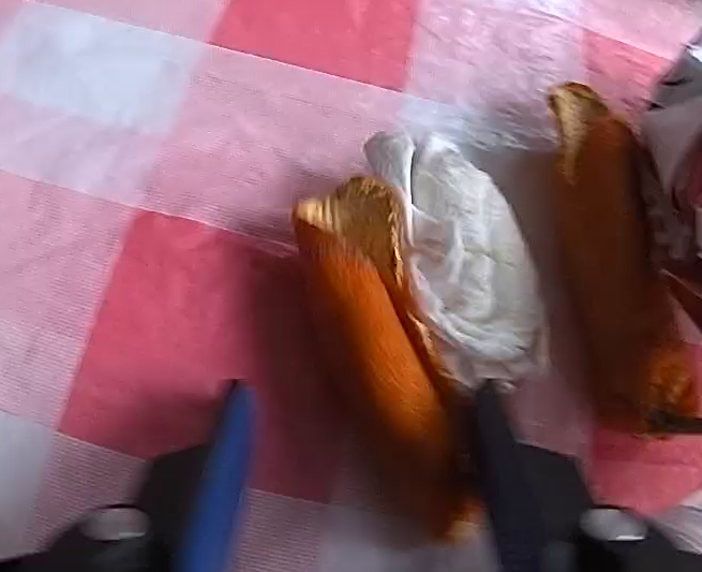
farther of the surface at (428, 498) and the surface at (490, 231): the surface at (490, 231)
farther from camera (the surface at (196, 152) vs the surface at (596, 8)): the surface at (596, 8)
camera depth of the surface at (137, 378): 13.1 centimetres
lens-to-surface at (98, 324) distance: 13.4 centimetres
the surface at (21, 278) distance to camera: 13.4 centimetres
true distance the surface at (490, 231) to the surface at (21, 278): 10.5 centimetres
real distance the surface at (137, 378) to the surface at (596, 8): 19.6 centimetres
